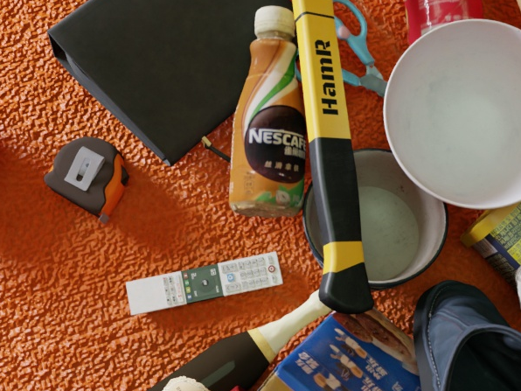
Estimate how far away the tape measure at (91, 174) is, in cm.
65.6
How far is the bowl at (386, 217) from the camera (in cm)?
65.5
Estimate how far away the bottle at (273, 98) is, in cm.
64.4
